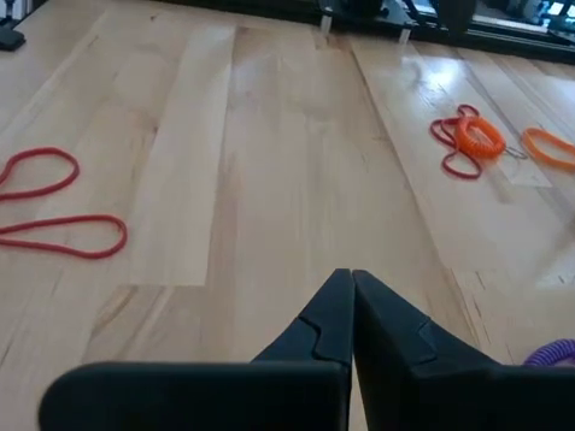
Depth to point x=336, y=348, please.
It's about 62 mm away.
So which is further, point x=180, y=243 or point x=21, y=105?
Point x=21, y=105 is farther.
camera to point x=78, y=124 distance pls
Looks like 286 mm.
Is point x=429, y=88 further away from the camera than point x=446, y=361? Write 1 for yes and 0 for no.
1
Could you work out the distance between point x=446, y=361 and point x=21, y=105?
Somewhere around 336 mm.
